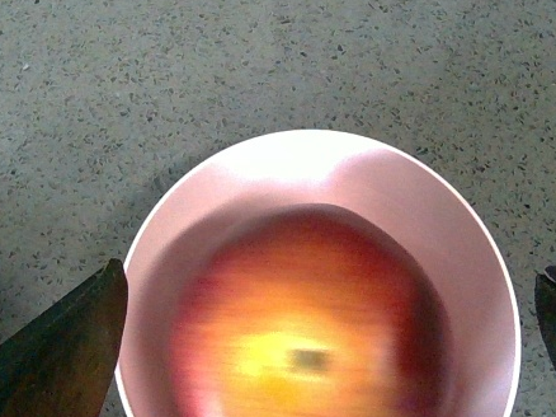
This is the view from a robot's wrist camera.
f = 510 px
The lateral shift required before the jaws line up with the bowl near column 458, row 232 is 4.7 cm to the right.
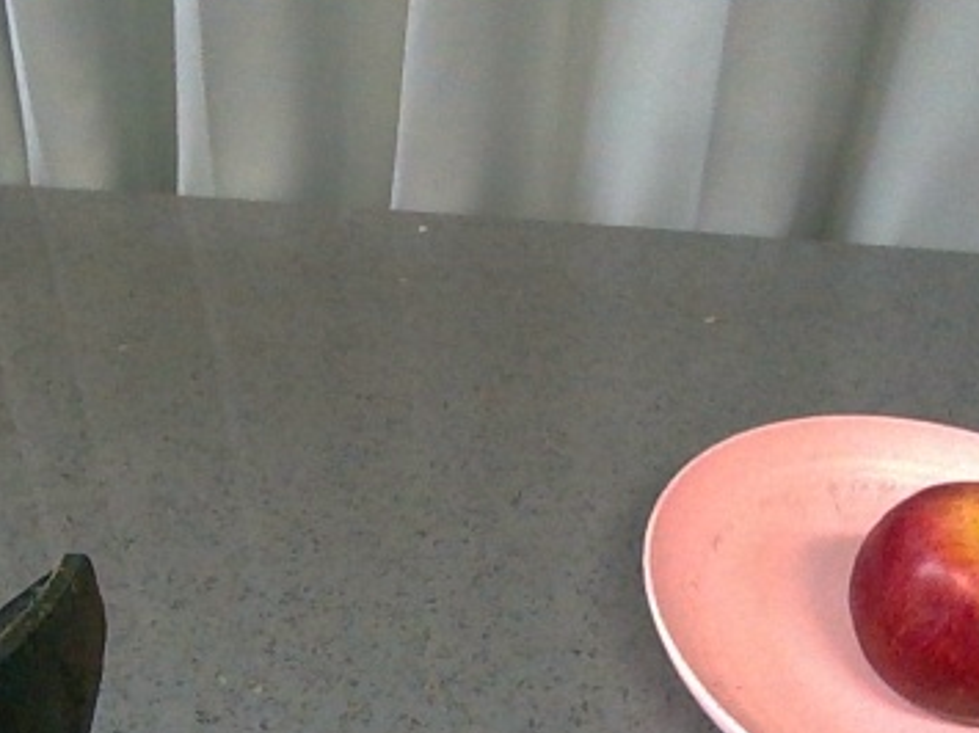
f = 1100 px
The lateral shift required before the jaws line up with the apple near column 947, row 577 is 16.0 cm to the right.
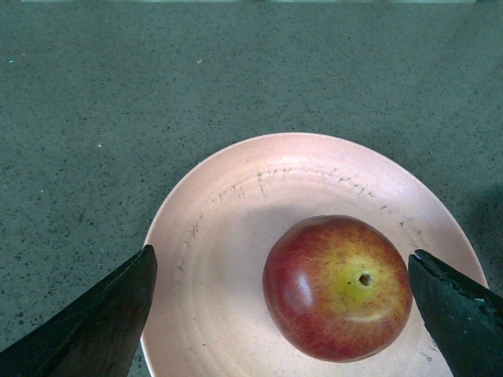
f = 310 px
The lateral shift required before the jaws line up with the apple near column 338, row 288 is 3.2 cm to the right.
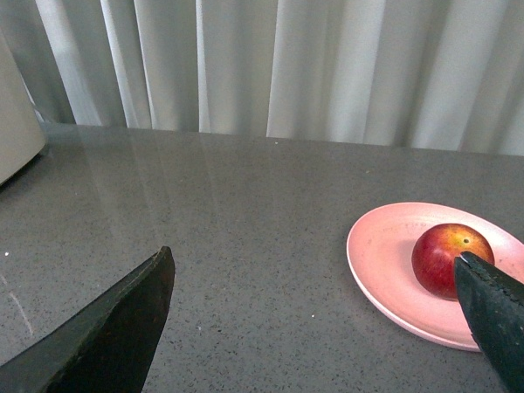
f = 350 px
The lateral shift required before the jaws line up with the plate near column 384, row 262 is 12.2 cm to the right.
